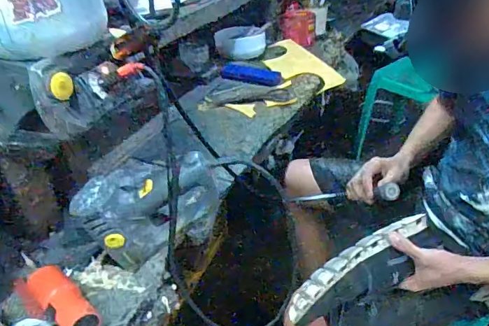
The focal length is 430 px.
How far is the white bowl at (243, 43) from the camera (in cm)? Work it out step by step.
Endpoints: (214, 43), (266, 43)
Actual size ≈ 14.9 cm
Apparent size = 266 - 214 = 52 px
Depth = focal length × actual size / apparent size = 430 × 14.9 / 52 = 123.2 cm
